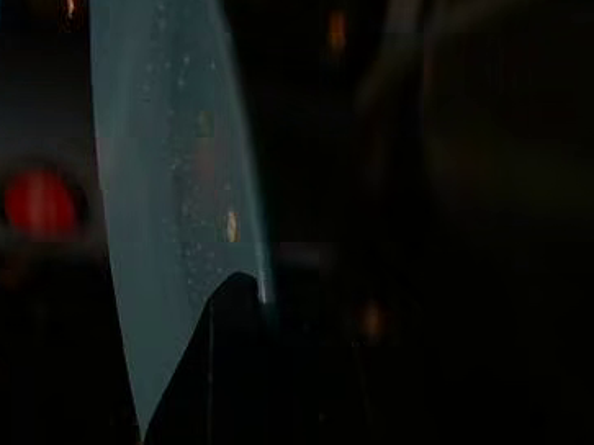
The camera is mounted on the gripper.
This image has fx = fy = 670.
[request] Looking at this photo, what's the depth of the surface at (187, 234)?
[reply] It's roughly 18.5cm from the lens.
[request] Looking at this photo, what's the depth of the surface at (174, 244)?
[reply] It's roughly 19.7cm from the lens.
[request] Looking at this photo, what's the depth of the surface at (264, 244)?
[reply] It's roughly 9.4cm from the lens.
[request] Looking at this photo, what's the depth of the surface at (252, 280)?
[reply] It's roughly 9.7cm from the lens.
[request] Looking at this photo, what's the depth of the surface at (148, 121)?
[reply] It's roughly 20.1cm from the lens.
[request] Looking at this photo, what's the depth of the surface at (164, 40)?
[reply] It's roughly 17.4cm from the lens.
